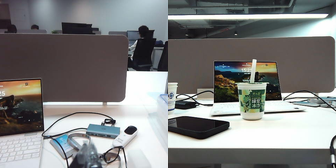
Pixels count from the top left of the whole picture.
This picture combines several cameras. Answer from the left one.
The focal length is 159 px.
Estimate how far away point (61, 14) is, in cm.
458.8
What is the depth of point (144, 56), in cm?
339.2
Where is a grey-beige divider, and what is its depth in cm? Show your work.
Position in the image: (58, 66)
Edges: (57, 101), (58, 34)
Apparent span = sqrt((58 - 57)^2 + (101 - 34)^2) = 67 px
Physical span: about 31.5 cm
Distance from the camera = focal length * physical span / apparent span = 159 * 31.5 / 67 = 74.8 cm
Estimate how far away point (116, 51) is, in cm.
70.8
